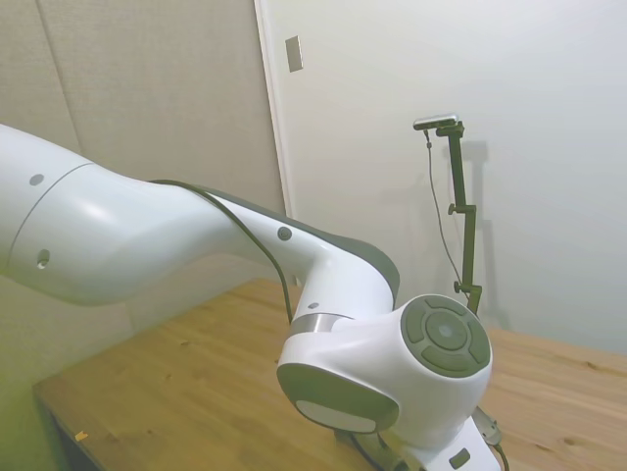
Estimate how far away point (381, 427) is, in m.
0.317
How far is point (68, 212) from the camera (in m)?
0.270
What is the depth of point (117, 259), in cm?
28.1
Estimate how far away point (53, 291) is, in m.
0.288
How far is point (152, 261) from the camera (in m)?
0.300
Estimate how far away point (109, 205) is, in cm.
28.5
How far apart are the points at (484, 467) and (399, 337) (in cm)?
18.1
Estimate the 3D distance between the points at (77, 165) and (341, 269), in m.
0.239
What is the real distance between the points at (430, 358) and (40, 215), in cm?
29.0
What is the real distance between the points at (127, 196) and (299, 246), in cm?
16.1
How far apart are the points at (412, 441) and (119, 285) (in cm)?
28.7
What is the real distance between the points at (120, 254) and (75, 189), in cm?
5.7
